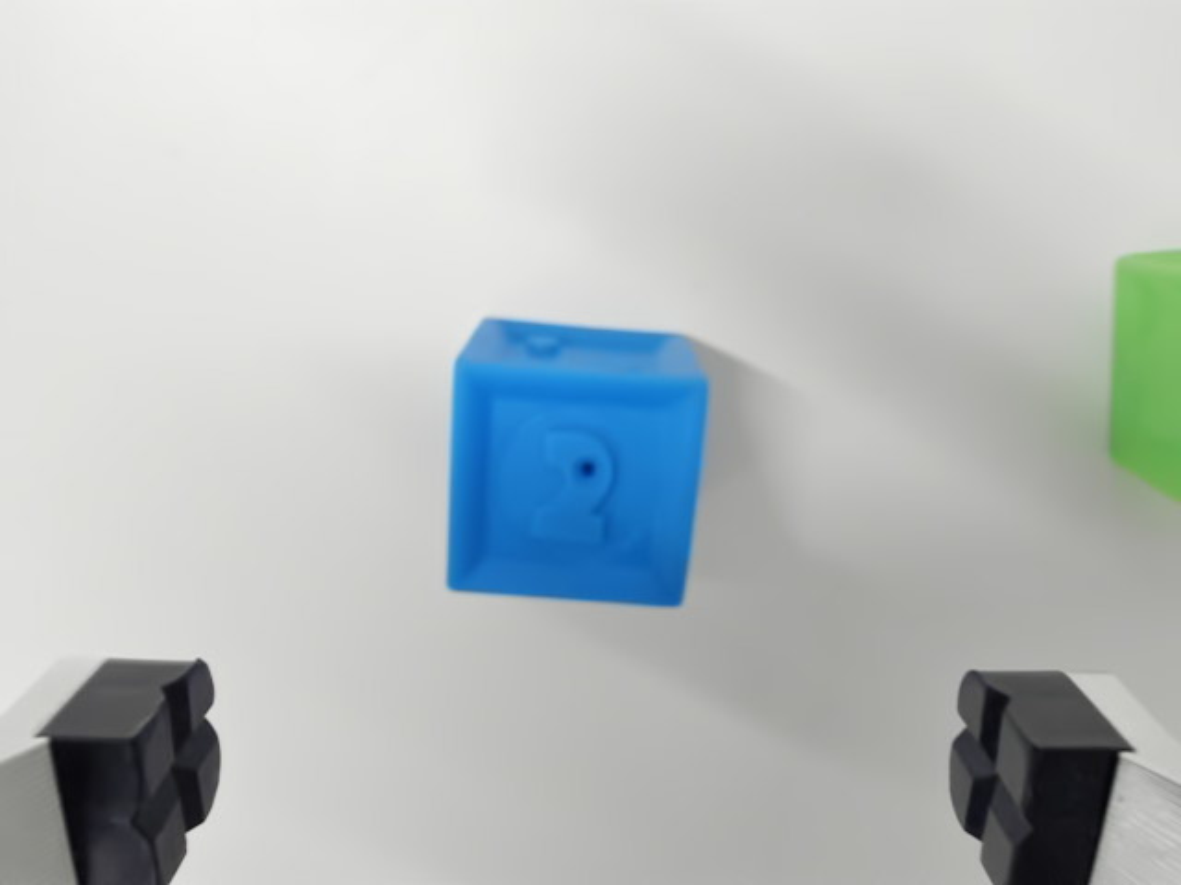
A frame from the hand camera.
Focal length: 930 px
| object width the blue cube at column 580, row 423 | 5.2 centimetres |
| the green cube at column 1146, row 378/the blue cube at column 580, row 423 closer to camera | the blue cube |
